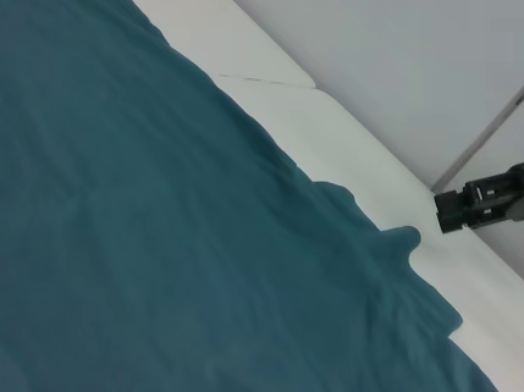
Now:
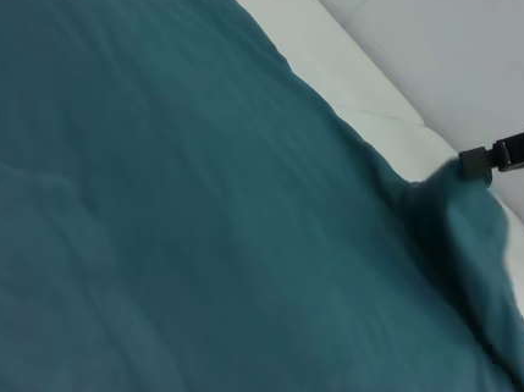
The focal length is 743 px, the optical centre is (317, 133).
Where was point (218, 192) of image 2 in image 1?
[80, 180]
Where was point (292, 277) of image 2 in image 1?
[167, 262]
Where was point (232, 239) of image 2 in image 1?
[97, 229]
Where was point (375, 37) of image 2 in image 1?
[260, 0]
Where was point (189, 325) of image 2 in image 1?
[44, 329]
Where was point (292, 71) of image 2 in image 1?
[168, 42]
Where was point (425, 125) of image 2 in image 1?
[317, 87]
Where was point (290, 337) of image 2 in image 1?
[164, 326]
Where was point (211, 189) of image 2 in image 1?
[72, 178]
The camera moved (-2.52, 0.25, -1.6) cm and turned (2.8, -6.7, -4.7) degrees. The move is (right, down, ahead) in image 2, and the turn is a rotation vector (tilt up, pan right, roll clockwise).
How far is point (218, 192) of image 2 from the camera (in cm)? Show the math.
Match in image 1: (80, 180)
Lens distortion: small
Without the rotation = (80, 180) rotated by (-2.8, 6.7, 4.7) degrees = (168, 199)
Disparity in x = 168 - 218 = -50 px
Pixels from centre = 168 - 317 = -149 px
Depth = (focal length * move right - pixels from centre * move ahead) / disparity = (743 * (-2.52) - (-149) * (-1.6)) / (-50) = (-1872.36 - 238.4) / (-50) = -2110.76 / (-50) = 42.2 cm
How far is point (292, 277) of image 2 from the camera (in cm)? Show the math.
Match in image 1: (167, 262)
Lens distortion: small
Without the rotation = (167, 262) rotated by (-2.8, 6.7, 4.7) degrees = (243, 288)
Disparity in x = 243 - 292 = -49 px
Pixels from centre = 243 - 317 = -74 px
Depth = (focal length * move right - pixels from centre * move ahead) / disparity = (743 * (-2.52) - (-74) * (-1.6)) / (-49) = (-1872.36 - 118.4) / (-49) = -1990.76 / (-49) = 40.6 cm
